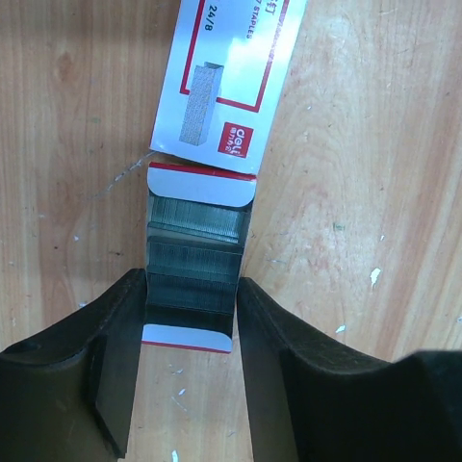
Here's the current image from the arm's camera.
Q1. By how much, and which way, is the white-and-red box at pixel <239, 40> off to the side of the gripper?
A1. Right by 14 millimetres

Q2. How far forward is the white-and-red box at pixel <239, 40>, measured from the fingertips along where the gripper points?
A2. 40 millimetres

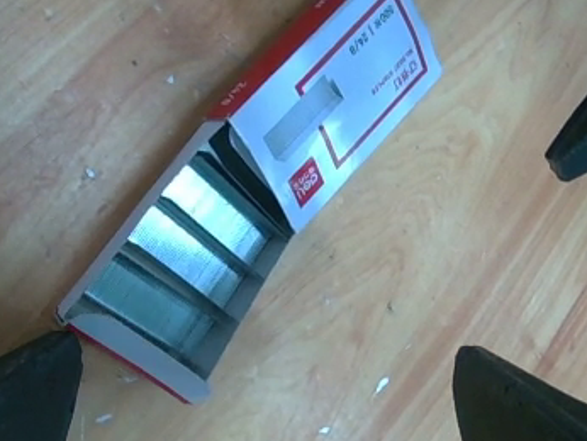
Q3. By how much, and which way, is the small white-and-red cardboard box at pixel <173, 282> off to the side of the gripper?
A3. Left by 21 millimetres

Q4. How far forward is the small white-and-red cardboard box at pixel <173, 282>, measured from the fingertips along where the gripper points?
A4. 18 millimetres

